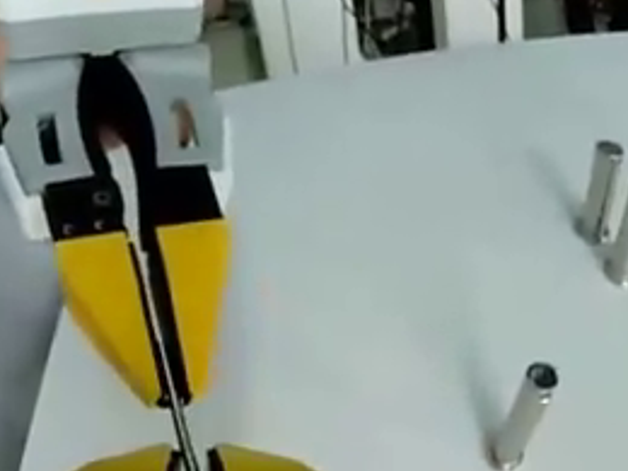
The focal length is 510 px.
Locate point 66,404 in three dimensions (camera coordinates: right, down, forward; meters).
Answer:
(-0.131, 0.096, 0.247)

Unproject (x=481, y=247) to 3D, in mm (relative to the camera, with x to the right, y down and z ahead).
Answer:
(110, 8, 320)

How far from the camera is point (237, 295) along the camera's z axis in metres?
0.309

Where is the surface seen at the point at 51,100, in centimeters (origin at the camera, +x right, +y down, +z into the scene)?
(-8.5, -4.6, 14.9)

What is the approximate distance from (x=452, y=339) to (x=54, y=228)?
0.698 ft

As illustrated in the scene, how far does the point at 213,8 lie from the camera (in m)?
3.408

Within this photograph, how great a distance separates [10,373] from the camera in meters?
0.273

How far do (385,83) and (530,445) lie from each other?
411mm

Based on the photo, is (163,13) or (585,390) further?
(585,390)

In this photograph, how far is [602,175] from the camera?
28.6 centimetres

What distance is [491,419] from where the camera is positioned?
0.227m

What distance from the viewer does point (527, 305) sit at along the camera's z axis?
0.279 metres

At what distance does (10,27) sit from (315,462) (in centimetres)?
21.8

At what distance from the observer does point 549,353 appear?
0.252 meters

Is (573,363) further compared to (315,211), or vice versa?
(315,211)

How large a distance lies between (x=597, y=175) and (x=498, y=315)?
4.38 inches

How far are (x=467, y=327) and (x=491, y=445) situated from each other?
0.239 feet

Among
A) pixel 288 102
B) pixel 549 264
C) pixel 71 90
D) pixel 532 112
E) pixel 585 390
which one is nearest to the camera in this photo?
pixel 71 90

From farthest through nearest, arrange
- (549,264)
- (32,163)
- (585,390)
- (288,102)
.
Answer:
(288,102)
(549,264)
(585,390)
(32,163)

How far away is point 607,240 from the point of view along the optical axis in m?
0.311

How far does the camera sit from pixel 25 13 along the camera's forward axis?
13.7cm

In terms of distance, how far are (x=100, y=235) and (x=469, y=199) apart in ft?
0.961

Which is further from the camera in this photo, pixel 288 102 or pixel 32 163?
pixel 288 102
